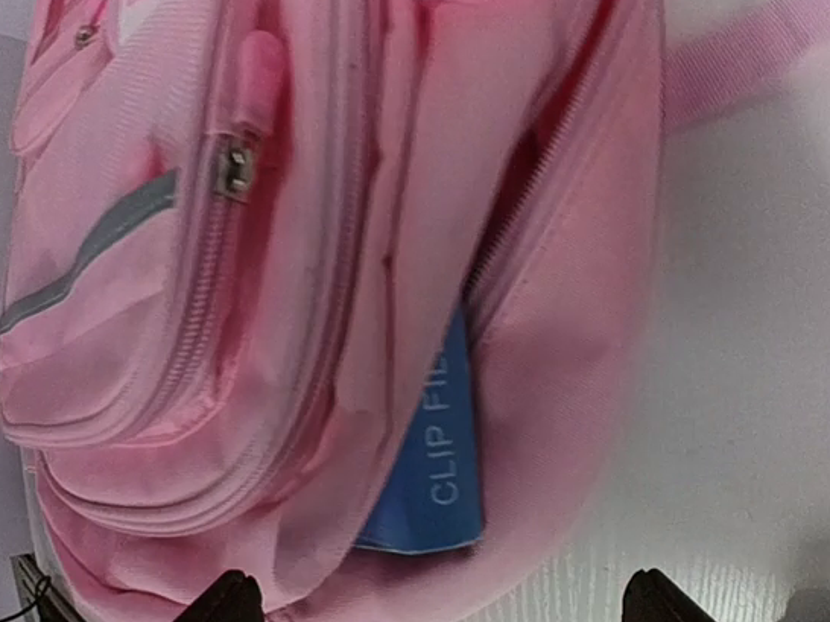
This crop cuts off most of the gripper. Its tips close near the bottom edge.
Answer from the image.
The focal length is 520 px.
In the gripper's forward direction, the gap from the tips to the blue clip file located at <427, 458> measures 4 cm.
